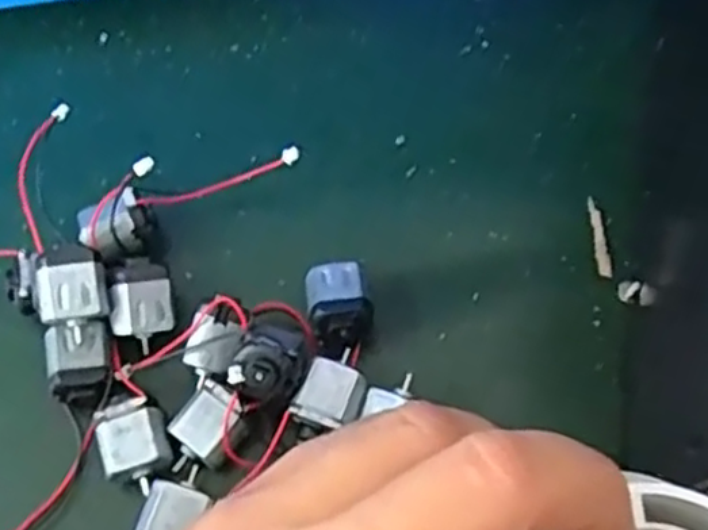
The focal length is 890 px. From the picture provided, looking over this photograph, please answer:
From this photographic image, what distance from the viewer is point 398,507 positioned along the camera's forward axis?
0.143 meters

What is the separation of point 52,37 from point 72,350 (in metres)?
0.128

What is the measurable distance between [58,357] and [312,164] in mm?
106

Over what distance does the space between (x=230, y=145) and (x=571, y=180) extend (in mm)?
117

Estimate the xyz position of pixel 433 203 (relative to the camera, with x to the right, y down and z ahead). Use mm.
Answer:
(27, -21, 299)

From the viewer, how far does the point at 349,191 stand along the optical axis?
301 millimetres

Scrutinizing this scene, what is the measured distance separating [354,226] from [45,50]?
0.134 metres

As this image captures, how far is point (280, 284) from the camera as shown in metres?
0.287

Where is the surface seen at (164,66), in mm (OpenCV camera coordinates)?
(-68, -71, 318)

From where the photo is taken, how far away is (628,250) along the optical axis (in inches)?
11.32

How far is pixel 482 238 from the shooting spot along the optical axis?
0.293m

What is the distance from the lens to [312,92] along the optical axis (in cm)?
31.6

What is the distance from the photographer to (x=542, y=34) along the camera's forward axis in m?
0.323

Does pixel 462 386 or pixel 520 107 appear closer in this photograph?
pixel 462 386

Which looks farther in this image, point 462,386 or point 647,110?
point 647,110

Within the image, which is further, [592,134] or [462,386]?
[592,134]

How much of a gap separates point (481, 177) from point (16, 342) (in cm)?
16.2

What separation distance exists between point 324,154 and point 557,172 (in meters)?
0.079

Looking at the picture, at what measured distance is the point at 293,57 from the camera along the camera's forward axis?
32.0 centimetres

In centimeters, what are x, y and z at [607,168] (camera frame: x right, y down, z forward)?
(8.5, -3.2, 30.1)

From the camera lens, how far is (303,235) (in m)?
0.295
